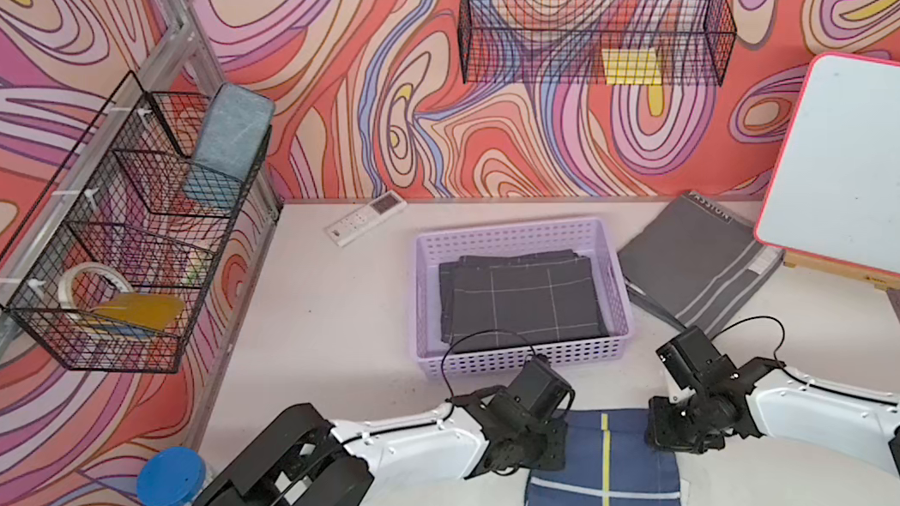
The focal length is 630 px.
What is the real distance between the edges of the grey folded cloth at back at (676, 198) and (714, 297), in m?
0.22
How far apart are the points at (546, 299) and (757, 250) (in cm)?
39.4
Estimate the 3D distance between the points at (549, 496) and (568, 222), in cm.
45.3
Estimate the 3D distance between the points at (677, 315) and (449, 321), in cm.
37.4
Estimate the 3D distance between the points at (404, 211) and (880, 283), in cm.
85.8
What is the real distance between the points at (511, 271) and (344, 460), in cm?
62.4
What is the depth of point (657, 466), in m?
0.89
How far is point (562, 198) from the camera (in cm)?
126.8
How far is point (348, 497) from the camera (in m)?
0.45
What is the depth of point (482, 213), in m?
1.24
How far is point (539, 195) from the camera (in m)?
1.26
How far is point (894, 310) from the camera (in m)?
1.07
